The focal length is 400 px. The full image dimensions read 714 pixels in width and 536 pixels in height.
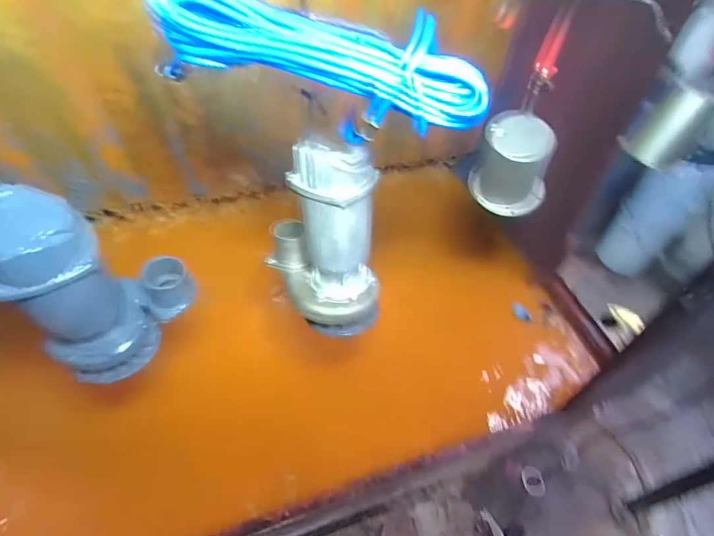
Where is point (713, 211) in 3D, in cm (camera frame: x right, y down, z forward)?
(170.2, -27.0, 181.7)

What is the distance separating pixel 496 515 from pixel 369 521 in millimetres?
490

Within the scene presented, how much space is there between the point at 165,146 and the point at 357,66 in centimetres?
117.2

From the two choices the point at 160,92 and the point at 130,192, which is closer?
the point at 160,92

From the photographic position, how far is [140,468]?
1096 millimetres

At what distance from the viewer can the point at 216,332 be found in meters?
1.222

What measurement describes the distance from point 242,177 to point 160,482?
3.445 feet

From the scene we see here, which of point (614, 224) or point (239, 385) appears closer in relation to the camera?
point (239, 385)

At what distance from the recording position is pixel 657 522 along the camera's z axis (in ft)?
5.001

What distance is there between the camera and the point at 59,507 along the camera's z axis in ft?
3.482

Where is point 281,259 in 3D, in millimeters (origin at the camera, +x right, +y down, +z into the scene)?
(-159, -17, 857)

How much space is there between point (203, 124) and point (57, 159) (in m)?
0.418

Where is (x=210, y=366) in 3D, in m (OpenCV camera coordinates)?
(-0.429, 0.291, 1.204)

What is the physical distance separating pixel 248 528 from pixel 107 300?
65.7 centimetres

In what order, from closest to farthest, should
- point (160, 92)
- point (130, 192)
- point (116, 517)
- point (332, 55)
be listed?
point (332, 55) < point (116, 517) < point (160, 92) < point (130, 192)

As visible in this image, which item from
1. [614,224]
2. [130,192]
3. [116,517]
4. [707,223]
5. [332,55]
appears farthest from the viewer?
[614,224]

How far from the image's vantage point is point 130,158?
52.86 inches

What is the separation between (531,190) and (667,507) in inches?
64.20

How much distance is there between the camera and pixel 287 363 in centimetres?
123.2

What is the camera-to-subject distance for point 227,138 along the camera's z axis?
141.7 centimetres

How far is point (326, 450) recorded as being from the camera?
1.180 meters

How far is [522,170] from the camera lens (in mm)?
794

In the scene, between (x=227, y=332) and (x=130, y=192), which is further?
(x=130, y=192)
